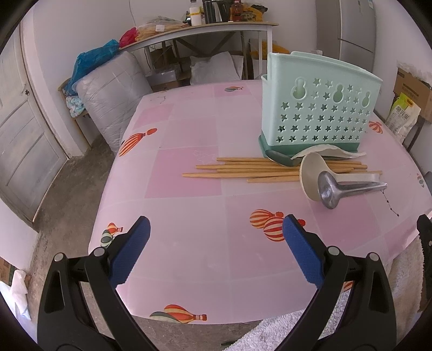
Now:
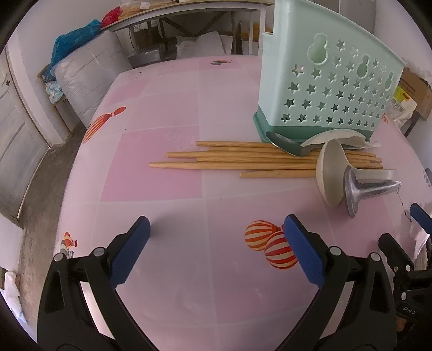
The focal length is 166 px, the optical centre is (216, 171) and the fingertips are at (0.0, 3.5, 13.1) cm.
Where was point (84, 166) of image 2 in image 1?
[124, 174]
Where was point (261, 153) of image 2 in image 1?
[263, 165]
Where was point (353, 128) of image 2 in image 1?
[337, 142]
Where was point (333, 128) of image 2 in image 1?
[318, 144]
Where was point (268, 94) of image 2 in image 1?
[266, 122]
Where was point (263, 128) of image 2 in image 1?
[264, 147]
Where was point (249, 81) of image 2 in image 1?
[256, 106]
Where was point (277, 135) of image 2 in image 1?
[273, 152]
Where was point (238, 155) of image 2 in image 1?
[246, 167]
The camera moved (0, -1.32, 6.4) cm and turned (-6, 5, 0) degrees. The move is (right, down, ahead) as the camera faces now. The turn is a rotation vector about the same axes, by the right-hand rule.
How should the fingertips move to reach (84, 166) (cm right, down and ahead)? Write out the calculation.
In image 1: (124, 174)
Lens distortion: too large to triangulate
Depth by eye ≈ 15.6 cm
Right of the camera ≈ -16.3 cm
Down from the camera ≈ -0.7 cm
From the fingertips = (right, down, depth) − fingertips = (-16.3, -0.7, 15.6) − (0.0, 3.5, 13.1) = (-16.3, -4.2, 2.5) cm
Between the fingers? no
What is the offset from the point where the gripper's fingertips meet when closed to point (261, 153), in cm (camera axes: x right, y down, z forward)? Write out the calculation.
In image 1: (263, 165)
Lens distortion: small
Without the rotation = (263, 165) rotated by (6, -5, 0) degrees = (248, 148)
Parallax in x = 248 − 261 = -13 px
Pixels from centre = 248 − 216 = 32 px
Depth = (focal length × move right − pixels from centre × move ahead) ÷ parallax = (166 × 0 − 32 × 6.4) ÷ (-13) = (0 − 204.8) ÷ (-13) = -204.8 ÷ (-13) = 15.8 cm
Right of the camera = (x − centre x) × depth ÷ focal length = (261 − 216) × 15.8 ÷ 166 = 4.3 cm
Down from the camera = (y − centre y) × depth ÷ focal length = (153 − 171) × 15.8 ÷ 166 = -1.7 cm
From the fingertips = (right, down, depth) − fingertips = (4.3, -1.7, 15.8) − (0.0, 3.5, 13.1) = (4.3, -5.2, 2.7) cm
Between the fingers? no
